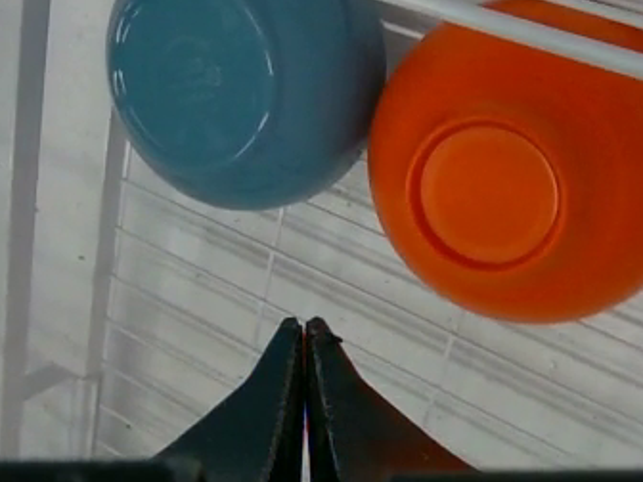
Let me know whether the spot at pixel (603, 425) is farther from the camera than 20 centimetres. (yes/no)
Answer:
Yes
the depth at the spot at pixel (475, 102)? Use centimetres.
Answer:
21.7 centimetres
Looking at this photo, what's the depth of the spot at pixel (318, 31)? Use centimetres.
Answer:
24.5 centimetres
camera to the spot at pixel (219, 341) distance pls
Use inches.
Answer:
16.3 inches
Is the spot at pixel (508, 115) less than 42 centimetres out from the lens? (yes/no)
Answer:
Yes
